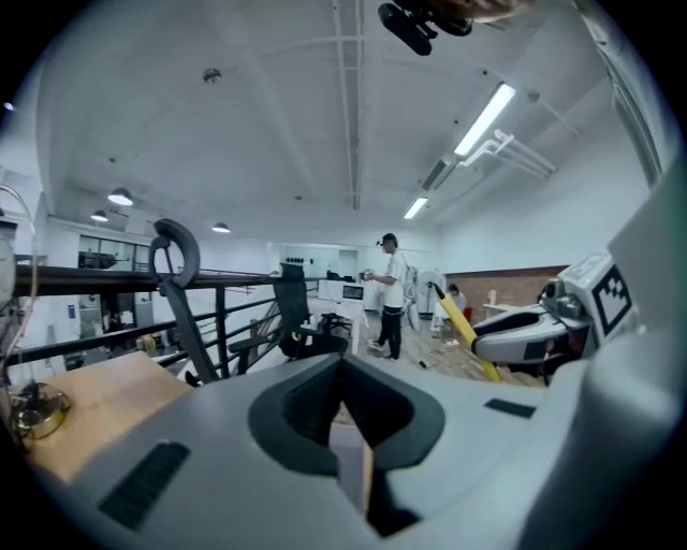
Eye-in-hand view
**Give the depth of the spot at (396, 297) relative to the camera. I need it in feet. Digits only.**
6.3

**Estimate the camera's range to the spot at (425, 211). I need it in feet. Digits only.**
13.6

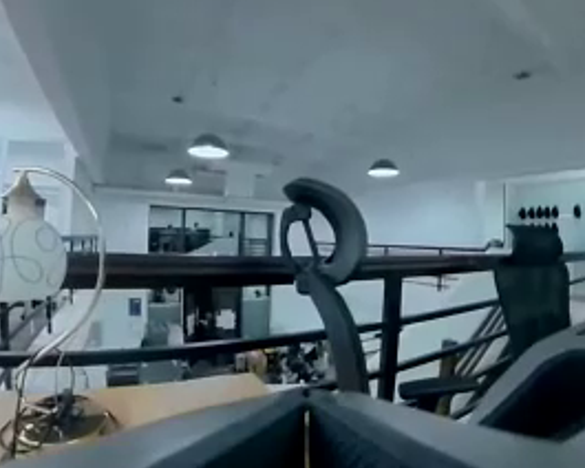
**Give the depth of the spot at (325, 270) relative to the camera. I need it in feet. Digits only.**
1.6

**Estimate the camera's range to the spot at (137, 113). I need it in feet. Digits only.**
14.6

